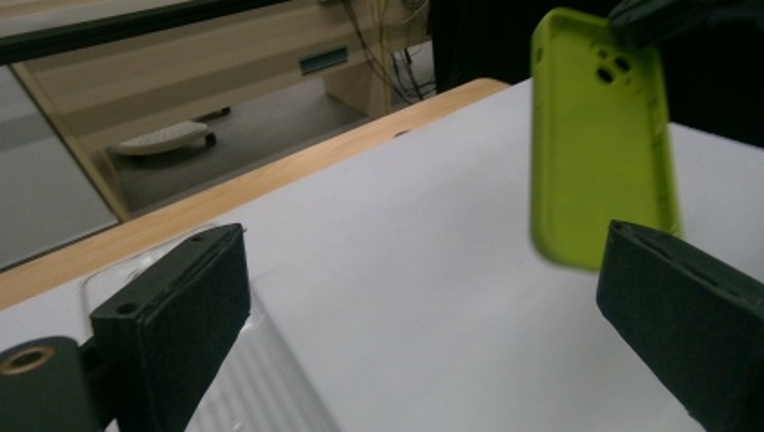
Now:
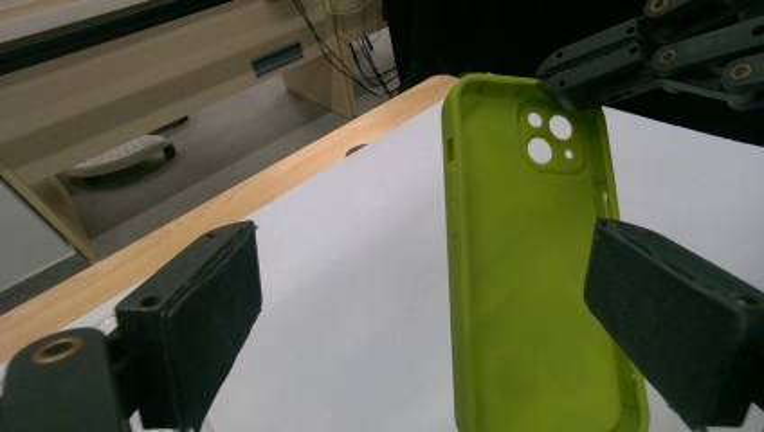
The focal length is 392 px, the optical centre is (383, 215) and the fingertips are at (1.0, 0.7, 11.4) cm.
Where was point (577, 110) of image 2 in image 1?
[637, 49]
